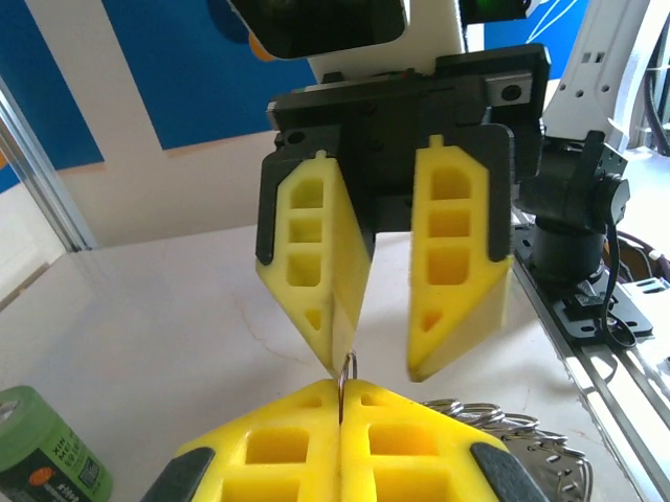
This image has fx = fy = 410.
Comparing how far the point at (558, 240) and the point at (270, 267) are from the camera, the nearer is the point at (270, 267).
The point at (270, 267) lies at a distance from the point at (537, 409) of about 11 inches.
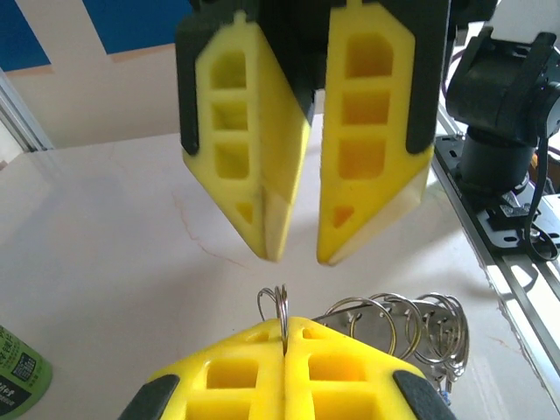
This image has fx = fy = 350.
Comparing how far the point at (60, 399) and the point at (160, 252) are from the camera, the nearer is the point at (60, 399).
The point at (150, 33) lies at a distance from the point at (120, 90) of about 5 inches.
